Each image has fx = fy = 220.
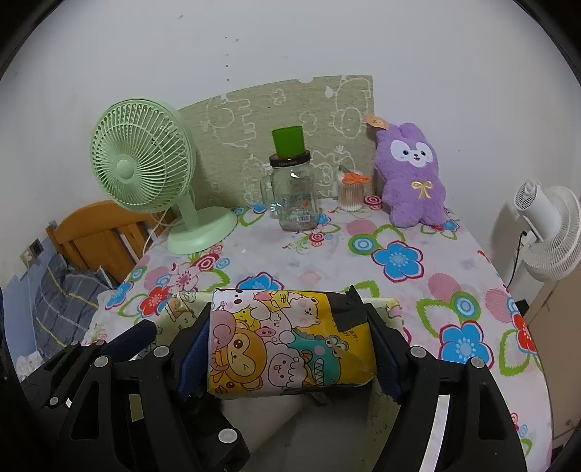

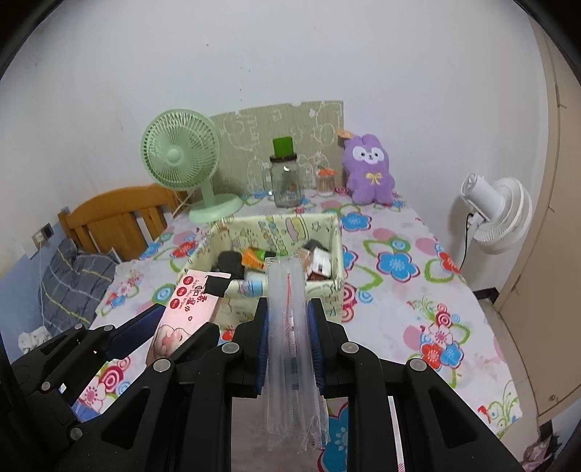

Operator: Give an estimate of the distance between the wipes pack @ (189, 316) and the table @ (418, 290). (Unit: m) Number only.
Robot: 0.321
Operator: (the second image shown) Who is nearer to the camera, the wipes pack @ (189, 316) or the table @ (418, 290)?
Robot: wipes pack
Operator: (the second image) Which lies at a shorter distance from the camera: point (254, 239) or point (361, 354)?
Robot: point (361, 354)
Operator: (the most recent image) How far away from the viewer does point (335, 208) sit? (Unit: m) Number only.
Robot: 0.568
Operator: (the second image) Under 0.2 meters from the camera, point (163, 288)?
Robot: No.
